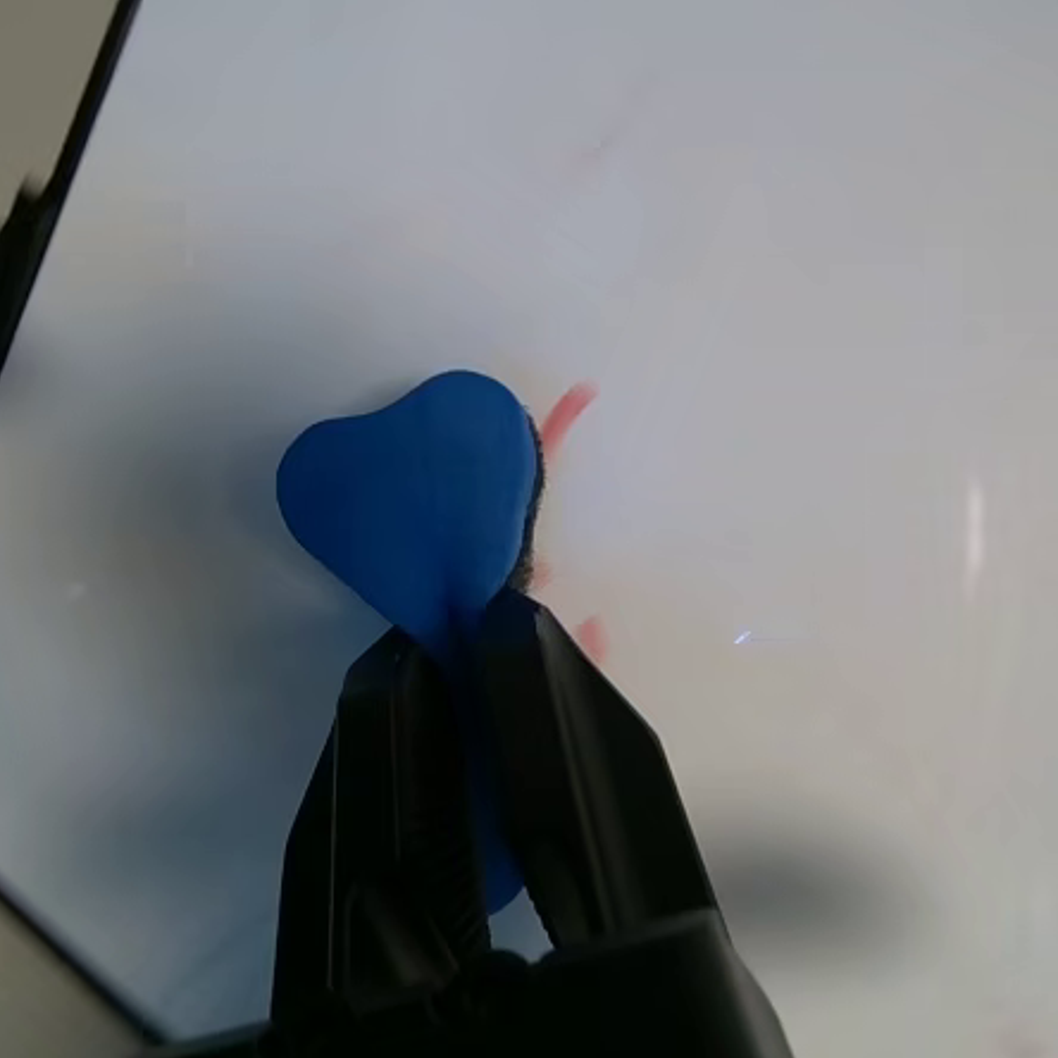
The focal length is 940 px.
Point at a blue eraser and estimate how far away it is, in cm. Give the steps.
Position in the image: (413, 487)
Edge pixels: (355, 590), (521, 407)
Apparent span = sqrt((521 - 355)^2 + (590 - 407)^2) = 247 px
True span ≈ 3.3 cm
Depth = focal length * true span / apparent span = 940 * 3.3 / 247 = 12.6 cm
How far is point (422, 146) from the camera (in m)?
0.15
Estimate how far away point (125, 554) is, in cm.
17.3
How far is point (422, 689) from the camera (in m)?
0.11
